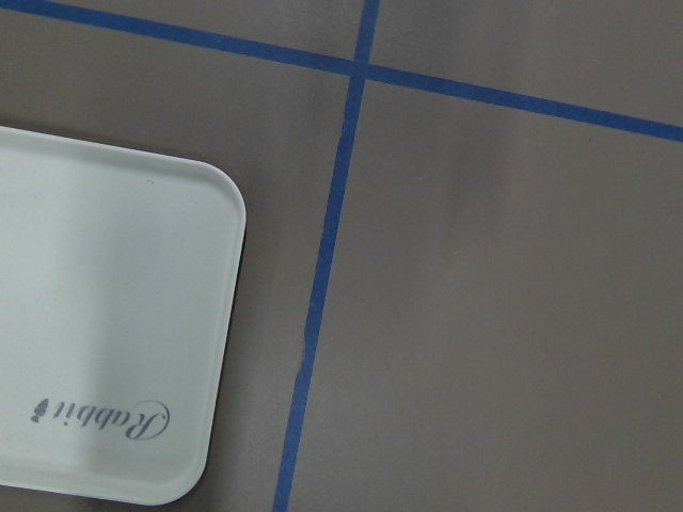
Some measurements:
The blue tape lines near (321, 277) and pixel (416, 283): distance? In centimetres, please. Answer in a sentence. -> The distance is about 6.5cm.
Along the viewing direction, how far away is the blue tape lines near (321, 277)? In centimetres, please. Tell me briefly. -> Roughly 33.3cm from the viewpoint.
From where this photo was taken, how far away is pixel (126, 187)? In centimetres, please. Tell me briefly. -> 31.9cm from the camera.
